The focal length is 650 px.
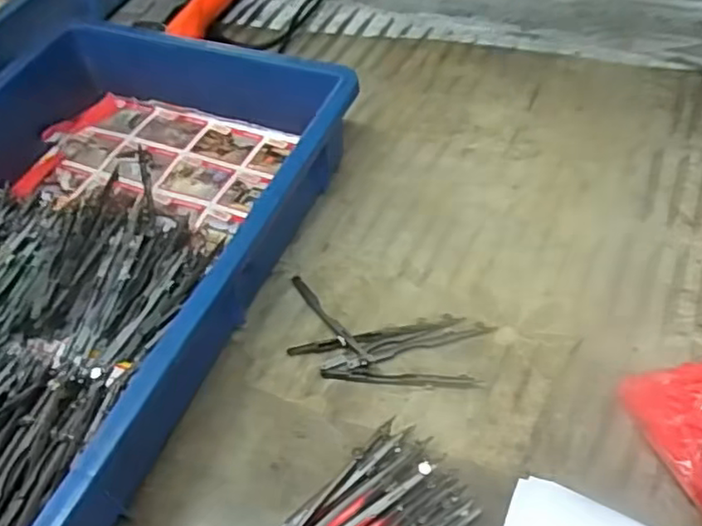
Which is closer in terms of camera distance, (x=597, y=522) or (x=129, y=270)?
(x=597, y=522)

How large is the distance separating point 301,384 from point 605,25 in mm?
496

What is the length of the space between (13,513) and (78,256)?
7.59 inches

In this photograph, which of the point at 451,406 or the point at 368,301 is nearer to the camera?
the point at 451,406

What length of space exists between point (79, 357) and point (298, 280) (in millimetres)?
164

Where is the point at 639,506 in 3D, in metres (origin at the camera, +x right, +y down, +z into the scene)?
(0.170, 0.144, 0.361)

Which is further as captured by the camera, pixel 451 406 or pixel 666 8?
pixel 666 8

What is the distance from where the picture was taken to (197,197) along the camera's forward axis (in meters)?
0.556

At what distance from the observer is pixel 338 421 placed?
0.422 meters

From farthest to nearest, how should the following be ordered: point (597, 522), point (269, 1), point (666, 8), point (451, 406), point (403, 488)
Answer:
1. point (269, 1)
2. point (666, 8)
3. point (451, 406)
4. point (403, 488)
5. point (597, 522)

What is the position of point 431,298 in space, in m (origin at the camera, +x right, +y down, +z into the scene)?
(0.061, 0.029, 0.483)

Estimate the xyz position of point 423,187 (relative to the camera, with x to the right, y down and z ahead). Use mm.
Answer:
(63, -60, 558)

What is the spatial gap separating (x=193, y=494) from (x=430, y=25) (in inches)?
20.64

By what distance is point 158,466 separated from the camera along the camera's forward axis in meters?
0.405

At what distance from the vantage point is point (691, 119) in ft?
1.842

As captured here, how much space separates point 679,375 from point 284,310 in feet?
0.885

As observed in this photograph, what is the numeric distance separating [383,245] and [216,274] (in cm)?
16.1

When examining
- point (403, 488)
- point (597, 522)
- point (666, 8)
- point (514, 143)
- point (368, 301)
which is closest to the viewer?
point (597, 522)

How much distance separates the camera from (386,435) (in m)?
0.390

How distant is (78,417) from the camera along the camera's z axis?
1.203ft

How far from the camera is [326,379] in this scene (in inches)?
17.22

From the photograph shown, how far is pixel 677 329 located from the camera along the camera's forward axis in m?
0.434

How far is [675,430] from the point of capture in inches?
14.39
